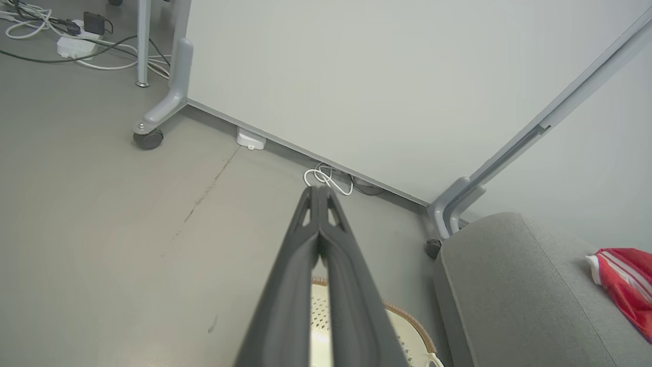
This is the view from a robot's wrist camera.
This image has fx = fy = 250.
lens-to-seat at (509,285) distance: 48.4 centimetres
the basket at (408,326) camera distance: 45.0 centimetres
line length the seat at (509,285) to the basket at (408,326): 22.5 centimetres
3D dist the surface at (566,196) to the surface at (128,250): 129.9 centimetres
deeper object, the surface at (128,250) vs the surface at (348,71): The surface at (348,71)
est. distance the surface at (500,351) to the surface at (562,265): 20.0 centimetres
